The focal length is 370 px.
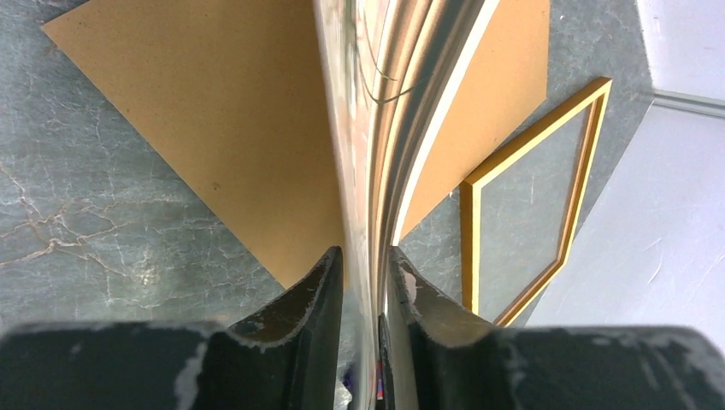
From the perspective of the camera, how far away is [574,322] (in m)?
0.864

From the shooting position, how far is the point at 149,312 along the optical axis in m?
0.261

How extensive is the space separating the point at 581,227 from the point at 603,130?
295mm

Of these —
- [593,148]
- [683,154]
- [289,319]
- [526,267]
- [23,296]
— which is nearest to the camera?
[289,319]

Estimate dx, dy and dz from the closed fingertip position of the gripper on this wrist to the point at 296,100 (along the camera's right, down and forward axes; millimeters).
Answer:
(-49, -93, 111)

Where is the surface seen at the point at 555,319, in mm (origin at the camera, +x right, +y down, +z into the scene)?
(453, 275, 890)

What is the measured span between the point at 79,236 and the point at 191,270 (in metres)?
0.074

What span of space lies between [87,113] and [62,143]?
0.020m

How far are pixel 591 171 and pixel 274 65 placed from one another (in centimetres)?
72.0

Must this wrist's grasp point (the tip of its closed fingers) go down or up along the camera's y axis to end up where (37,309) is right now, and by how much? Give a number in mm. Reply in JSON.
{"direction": "down", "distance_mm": 42}

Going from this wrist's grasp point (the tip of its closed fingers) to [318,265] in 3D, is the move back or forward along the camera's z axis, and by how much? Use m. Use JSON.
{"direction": "back", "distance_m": 0.034}

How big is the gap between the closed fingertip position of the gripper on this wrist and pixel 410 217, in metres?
0.259

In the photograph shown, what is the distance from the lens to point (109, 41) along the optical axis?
181mm

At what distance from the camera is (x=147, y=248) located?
24.1cm

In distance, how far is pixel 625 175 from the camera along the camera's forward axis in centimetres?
85.5

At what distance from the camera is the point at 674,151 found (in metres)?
0.806

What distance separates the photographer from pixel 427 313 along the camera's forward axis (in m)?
0.082

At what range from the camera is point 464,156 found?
1.379ft

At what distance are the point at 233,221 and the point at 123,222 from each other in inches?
2.69

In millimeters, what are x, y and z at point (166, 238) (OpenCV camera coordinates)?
(-135, 22, 246)

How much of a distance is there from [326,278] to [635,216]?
95.0cm

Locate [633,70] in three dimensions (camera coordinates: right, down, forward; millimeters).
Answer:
(473, -243, 654)

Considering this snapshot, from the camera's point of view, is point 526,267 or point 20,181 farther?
point 526,267

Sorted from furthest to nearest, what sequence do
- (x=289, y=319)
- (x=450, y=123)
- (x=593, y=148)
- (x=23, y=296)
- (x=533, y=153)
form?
(x=593, y=148) → (x=533, y=153) → (x=450, y=123) → (x=23, y=296) → (x=289, y=319)

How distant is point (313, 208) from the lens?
31.2cm

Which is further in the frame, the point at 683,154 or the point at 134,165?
the point at 683,154

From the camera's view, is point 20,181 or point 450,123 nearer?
point 20,181
